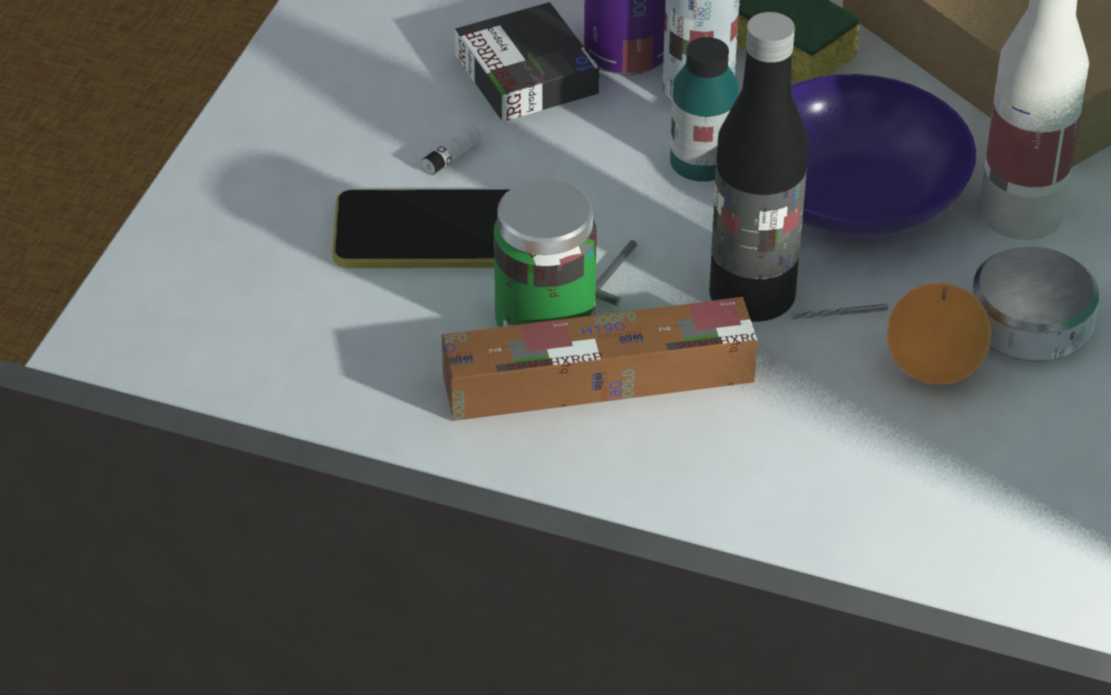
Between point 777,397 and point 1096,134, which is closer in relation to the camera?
point 777,397

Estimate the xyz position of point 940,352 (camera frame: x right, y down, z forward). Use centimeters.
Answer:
(25.2, 0.3, 192.8)

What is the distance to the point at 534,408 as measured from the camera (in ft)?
6.394

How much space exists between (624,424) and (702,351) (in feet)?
0.231

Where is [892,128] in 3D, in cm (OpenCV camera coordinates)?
(24.5, -15.9, 213.7)

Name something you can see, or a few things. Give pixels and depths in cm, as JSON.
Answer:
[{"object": "box", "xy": [598, 358], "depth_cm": 193.0}]

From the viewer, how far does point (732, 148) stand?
1922 mm

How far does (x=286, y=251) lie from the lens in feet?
6.768

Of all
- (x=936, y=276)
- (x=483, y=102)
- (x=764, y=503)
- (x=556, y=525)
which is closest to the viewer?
(x=556, y=525)

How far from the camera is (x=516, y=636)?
1.736 metres

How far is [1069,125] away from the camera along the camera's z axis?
201.1 centimetres

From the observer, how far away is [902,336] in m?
1.939

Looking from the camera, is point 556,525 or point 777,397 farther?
point 777,397

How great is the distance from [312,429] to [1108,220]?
0.592m

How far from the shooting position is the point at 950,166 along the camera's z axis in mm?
2098

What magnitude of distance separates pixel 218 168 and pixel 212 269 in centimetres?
10.9

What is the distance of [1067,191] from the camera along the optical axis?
81.43 inches

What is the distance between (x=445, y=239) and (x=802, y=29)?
1.086 ft
